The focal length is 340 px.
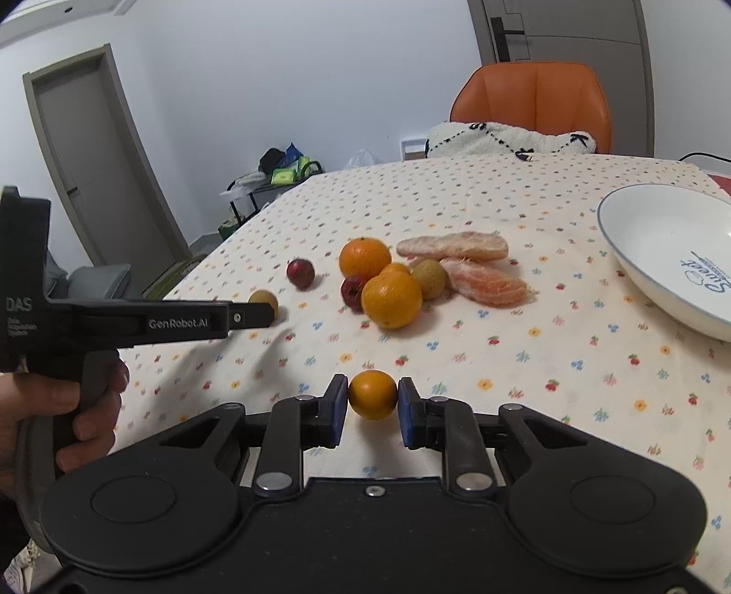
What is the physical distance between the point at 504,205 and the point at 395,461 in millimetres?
294

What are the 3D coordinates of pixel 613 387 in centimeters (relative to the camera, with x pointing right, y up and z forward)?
(12.9, -4.7, 14.8)

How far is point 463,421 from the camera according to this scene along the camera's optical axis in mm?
84

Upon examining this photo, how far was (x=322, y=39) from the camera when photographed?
4.701ft

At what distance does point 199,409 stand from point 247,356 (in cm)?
5.6

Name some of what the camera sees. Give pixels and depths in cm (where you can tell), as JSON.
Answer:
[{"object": "small brownish fruit", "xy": [265, 299]}, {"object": "white bowl", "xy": [658, 246], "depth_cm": 21.5}]

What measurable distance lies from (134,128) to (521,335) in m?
2.932

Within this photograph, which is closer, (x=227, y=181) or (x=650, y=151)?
(x=650, y=151)

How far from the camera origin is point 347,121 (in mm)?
1736

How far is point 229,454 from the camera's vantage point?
0.071 metres

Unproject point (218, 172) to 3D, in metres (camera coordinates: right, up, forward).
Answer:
(-1.168, 0.957, 2.214)

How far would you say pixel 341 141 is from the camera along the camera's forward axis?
182.2 centimetres

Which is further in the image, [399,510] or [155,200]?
[155,200]

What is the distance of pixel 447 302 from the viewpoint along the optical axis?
0.240 m

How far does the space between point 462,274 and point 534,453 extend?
174 millimetres

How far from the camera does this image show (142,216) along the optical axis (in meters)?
2.216

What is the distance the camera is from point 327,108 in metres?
1.710

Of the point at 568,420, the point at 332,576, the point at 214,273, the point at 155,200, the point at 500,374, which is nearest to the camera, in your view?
the point at 332,576
